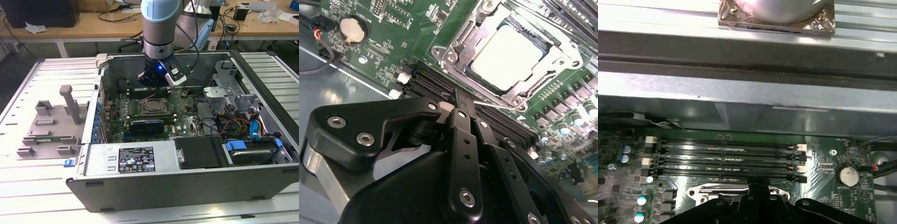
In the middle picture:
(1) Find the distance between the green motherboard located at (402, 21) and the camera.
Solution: It's about 0.155 m away.
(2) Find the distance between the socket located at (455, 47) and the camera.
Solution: It's about 0.157 m away.
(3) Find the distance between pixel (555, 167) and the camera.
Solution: It's about 0.236 m away.
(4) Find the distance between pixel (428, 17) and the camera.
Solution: It's about 0.150 m away.
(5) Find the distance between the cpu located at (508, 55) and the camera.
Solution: It's about 0.152 m away.
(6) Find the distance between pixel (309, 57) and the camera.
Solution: It's about 0.173 m away.
